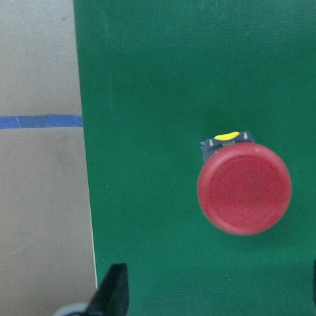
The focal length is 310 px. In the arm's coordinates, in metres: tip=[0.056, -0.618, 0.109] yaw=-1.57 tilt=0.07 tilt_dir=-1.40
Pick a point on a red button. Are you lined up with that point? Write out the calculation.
Red button: pixel (244, 190)
Where the gripper would land: (210, 239)
Offset right in the picture ≈ 0.013 m
Offset up in the picture ≈ 0.042 m
Picture right, in the arm's axes = (cos(yaw), sin(yaw)) = (cos(-1.57), sin(-1.57)) = (0.001, -1.000)
Picture up, in the arm's axes = (-sin(yaw), cos(yaw)) = (1.000, 0.001)
Move = offset right × picture right + offset up × picture up = 0.013 × (0.001, -1.000) + 0.042 × (1.000, 0.001) = (0.042, -0.013) m
Goal = tip + move = (0.056, -0.618) + (0.042, -0.013) = (0.098, -0.631) m
Distance to move = √(0.042² + (-0.013)²) = 0.044 m
Lined up (within 0.02 m)? 0.044 ≥ 0.02, so no
